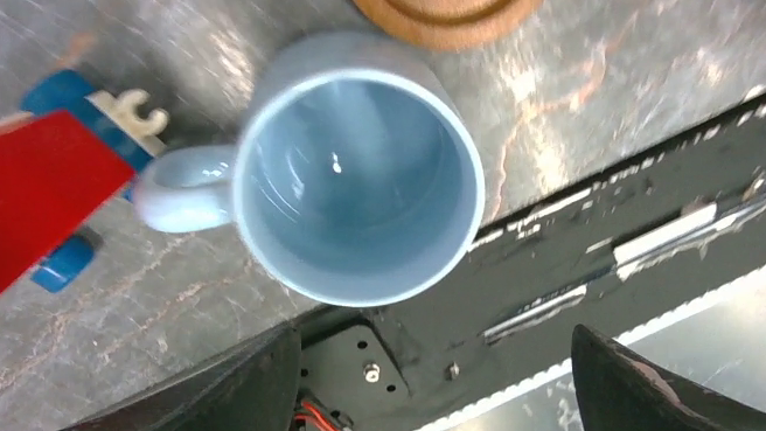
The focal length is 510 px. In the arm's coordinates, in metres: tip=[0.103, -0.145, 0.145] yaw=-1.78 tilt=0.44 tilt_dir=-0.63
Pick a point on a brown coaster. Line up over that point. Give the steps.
Brown coaster: pixel (440, 18)
Going straight down, the gripper lands at: (387, 191)
Offset right in the image ≈ 0.028 m
Offset up in the image ≈ 0.082 m
Image right, in the arm's axes = (cos(yaw), sin(yaw)) = (cos(-1.78), sin(-1.78)) = (-0.208, -0.978)
Image up, in the arm's axes = (-sin(yaw), cos(yaw)) = (0.978, -0.208)
Move = offset right × image right + offset up × image up = 0.028 × (-0.208, -0.978) + 0.082 × (0.978, -0.208) = (0.074, -0.044) m
New position = tip + move = (0.103, -0.145) + (0.074, -0.044) = (0.177, -0.189) m
Length of the move = √(0.074² + (-0.044)²) = 0.086 m
Lined up already (within 0.02 m)? 0.086 ≥ 0.02, so no
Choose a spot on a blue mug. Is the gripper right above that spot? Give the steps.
Blue mug: pixel (343, 186)
Going straight down, the gripper lands at: (387, 191)
Offset right in the image ≈ -0.022 m
Offset up in the image ≈ 0.004 m
Image right, in the arm's axes = (cos(yaw), sin(yaw)) = (cos(-1.78), sin(-1.78)) = (-0.208, -0.978)
Image up, in the arm's axes = (-sin(yaw), cos(yaw)) = (0.978, -0.208)
Move = offset right × image right + offset up × image up = -0.022 × (-0.208, -0.978) + 0.004 × (0.978, -0.208) = (0.008, 0.021) m
New position = tip + move = (0.103, -0.145) + (0.008, 0.021) = (0.111, -0.124) m
Length of the move = √(0.008² + 0.021²) = 0.022 m
Lined up (within 0.02 m)? 0.022 ≥ 0.02, so no
